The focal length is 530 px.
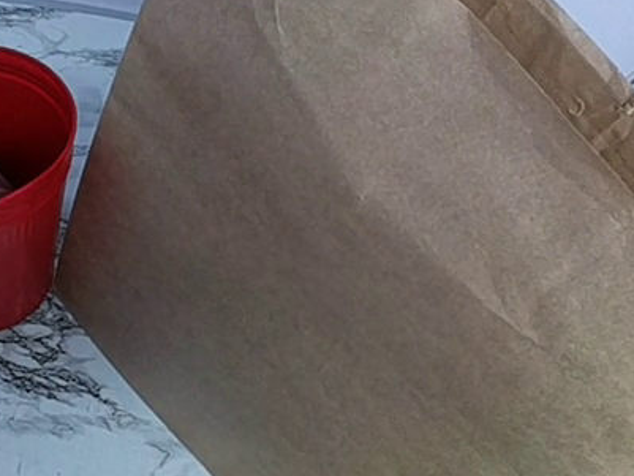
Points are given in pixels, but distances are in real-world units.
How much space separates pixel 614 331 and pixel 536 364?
29 millimetres

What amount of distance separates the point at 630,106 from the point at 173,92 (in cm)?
18.9

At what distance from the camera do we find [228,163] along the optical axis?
192 mm

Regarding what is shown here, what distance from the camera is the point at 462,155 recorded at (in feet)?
0.463

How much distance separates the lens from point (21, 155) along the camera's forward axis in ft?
0.983

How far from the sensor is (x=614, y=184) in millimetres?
120

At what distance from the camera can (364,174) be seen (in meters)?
0.161

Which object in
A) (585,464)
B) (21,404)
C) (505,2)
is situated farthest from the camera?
(21,404)

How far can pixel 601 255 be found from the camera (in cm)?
13.0

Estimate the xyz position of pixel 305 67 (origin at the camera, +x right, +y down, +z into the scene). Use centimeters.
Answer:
(-0.3, -5.1, 15.5)

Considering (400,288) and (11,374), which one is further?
(11,374)

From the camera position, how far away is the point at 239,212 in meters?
0.200

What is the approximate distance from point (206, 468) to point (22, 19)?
462mm

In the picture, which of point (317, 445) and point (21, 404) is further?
point (21, 404)

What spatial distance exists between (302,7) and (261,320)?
0.419 ft

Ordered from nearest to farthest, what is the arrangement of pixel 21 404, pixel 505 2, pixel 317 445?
pixel 505 2, pixel 317 445, pixel 21 404

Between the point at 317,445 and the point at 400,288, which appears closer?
the point at 400,288

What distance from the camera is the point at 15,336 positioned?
31.2cm

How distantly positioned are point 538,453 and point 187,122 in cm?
17.8

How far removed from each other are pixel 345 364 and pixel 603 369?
98 millimetres

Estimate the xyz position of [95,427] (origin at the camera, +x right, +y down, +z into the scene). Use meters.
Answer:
(-0.142, 0.122, 0.309)

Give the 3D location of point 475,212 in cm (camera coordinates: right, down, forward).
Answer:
(4.4, -0.7, 14.6)

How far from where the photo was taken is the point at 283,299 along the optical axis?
0.680ft
